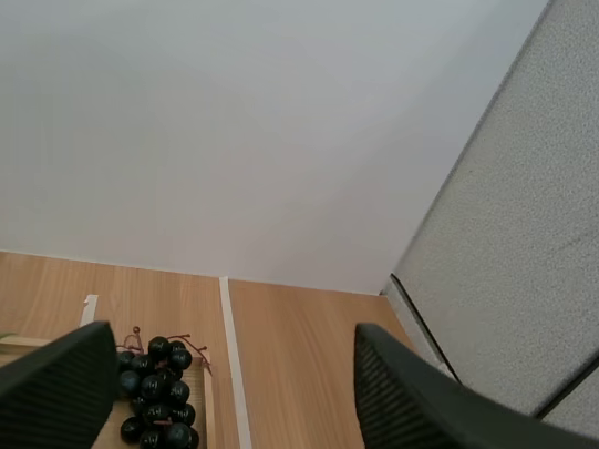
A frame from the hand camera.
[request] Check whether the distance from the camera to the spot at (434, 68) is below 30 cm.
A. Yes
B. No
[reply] B
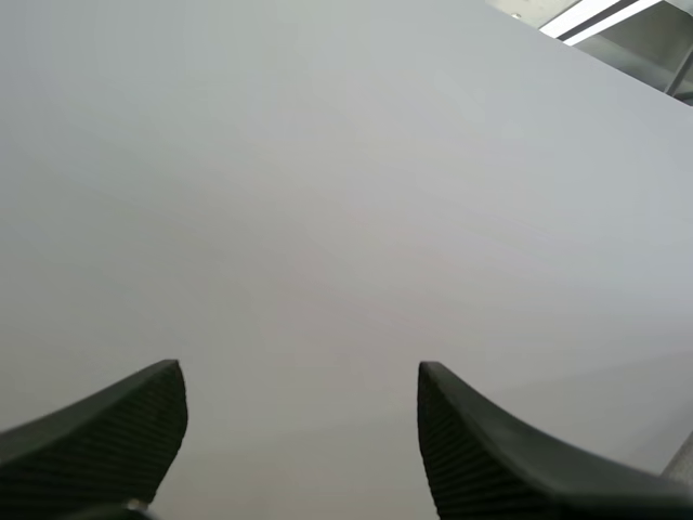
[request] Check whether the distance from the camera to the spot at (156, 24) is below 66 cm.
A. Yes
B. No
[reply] A
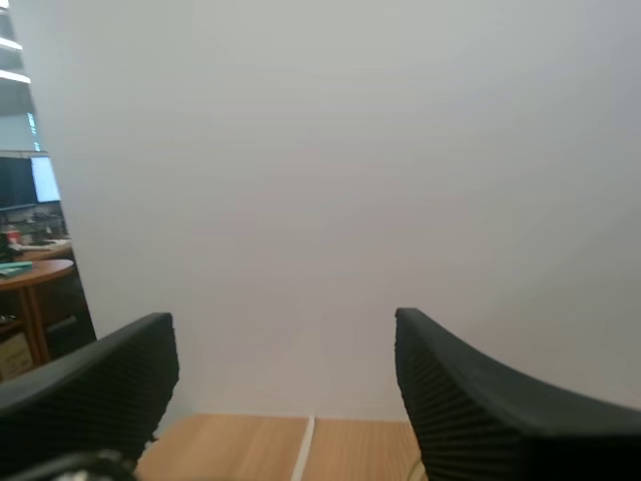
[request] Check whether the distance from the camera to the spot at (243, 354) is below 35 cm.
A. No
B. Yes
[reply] A
